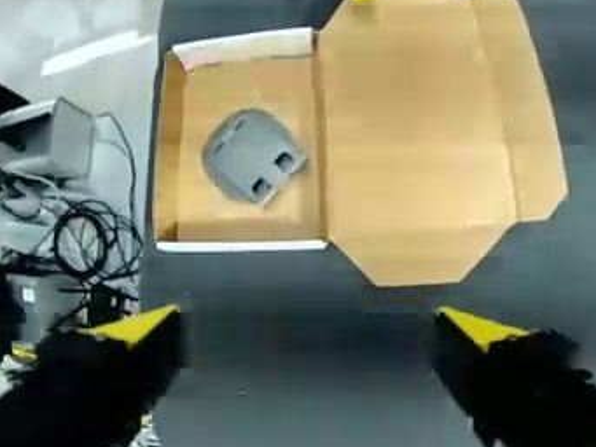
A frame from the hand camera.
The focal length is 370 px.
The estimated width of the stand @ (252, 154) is 8 cm.
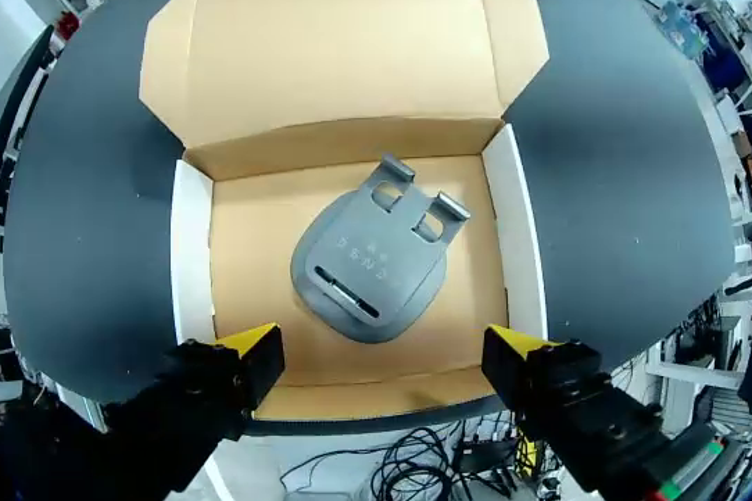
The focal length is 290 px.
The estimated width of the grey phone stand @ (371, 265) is 8 cm.
